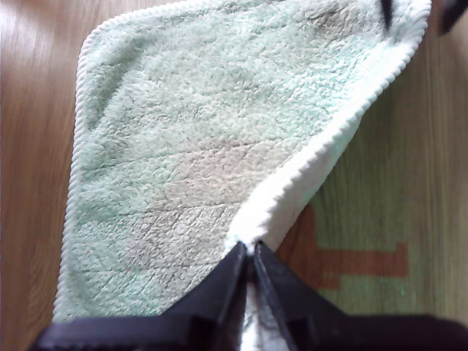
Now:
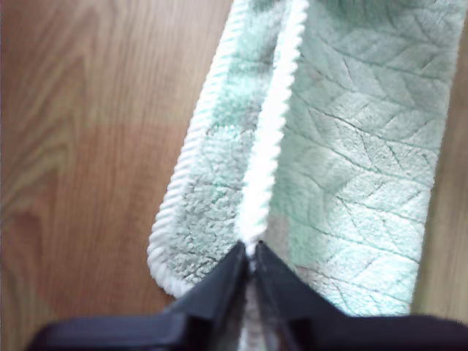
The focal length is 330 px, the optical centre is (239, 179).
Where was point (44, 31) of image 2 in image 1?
[65, 155]
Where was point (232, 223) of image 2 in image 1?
hidden
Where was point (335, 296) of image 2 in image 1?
hidden
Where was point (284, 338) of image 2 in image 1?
on the gripper
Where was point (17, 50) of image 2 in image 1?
[50, 175]
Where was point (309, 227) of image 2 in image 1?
hidden
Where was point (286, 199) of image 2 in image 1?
hidden
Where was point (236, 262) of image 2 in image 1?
on the gripper
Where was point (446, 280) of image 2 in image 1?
[427, 293]
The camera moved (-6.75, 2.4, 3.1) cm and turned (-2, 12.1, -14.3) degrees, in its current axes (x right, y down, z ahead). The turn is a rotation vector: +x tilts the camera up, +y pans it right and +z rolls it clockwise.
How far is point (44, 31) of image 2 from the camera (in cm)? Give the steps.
In image 1: (65, 155)
Lens distortion: small
With the camera's turn undone = (65, 155) rotated by (2, -12.1, 14.3) degrees = (-22, 81)
Shift in x = -22 - 44 = -66 px
Pixels from centre = -22 - 239 = -261 px
Depth = (focal length * move right - pixels from centre * move ahead) / shift = (330 * (-6.75) - (-261) * 3.1) / (-66) = (-2227.5 - (-809.1)) / (-66) = -1418.4 / (-66) = 21.5 cm
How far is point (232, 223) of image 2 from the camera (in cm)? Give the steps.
In image 1: hidden, so can't triangulate
Depth by eye ≈ 18.6 cm
